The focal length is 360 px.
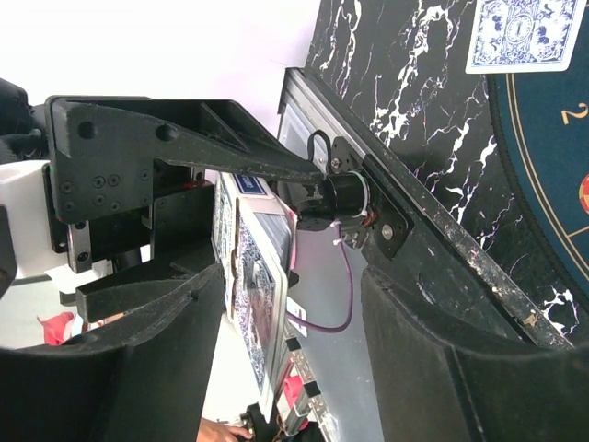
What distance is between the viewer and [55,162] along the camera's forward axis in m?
0.160

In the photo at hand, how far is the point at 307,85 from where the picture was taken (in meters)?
0.629

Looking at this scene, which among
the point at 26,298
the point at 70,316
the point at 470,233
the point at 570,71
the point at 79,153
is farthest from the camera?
the point at 26,298

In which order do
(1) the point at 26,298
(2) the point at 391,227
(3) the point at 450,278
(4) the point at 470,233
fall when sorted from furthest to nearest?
1. (1) the point at 26,298
2. (2) the point at 391,227
3. (3) the point at 450,278
4. (4) the point at 470,233

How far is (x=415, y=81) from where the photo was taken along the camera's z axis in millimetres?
397

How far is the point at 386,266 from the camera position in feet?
1.608

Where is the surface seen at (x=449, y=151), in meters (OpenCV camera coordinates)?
(0.158, -0.075, 0.368)

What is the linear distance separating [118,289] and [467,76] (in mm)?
341

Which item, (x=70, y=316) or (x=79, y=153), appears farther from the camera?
(x=70, y=316)

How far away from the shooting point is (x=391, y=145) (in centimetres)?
44.9

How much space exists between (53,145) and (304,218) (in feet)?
0.989

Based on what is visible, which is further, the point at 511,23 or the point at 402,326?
the point at 511,23

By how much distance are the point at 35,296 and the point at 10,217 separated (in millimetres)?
3159

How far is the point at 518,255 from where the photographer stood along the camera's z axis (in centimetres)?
31.5

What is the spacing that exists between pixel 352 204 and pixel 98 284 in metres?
0.348

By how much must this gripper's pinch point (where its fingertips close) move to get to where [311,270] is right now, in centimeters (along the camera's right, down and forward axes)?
(3.4, 7.0, 56.5)

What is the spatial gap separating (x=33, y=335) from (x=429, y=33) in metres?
3.034

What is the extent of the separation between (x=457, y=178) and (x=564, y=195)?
0.105 meters

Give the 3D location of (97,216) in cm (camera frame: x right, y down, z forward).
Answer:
(-10.2, -0.4, 18.4)

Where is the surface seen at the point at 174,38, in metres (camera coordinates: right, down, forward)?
(-0.190, -0.294, 0.564)

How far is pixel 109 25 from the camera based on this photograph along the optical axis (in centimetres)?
52.0

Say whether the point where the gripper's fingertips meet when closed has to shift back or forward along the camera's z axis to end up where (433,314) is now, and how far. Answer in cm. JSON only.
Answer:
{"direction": "back", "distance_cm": 5.7}

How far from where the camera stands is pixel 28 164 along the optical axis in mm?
169

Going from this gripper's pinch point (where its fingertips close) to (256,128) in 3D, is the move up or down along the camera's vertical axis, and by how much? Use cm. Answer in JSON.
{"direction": "up", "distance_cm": 7.5}

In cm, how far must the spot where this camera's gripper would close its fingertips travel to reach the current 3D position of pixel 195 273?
8.3

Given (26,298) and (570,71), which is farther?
(26,298)

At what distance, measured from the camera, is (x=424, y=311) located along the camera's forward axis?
94 mm
